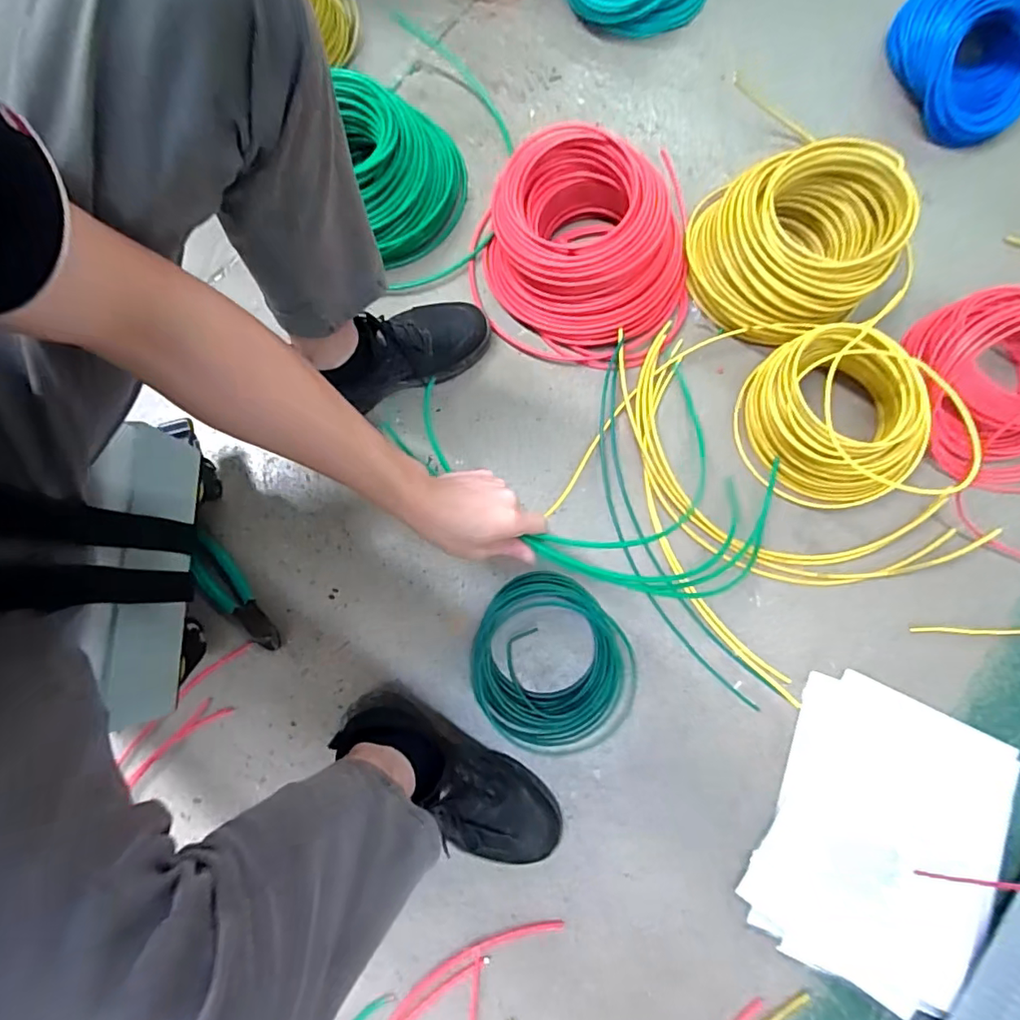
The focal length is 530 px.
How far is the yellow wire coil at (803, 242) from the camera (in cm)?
69.8
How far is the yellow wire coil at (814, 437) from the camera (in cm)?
66.2
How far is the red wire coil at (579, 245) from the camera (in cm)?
71.0
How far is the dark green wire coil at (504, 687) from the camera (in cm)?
62.2
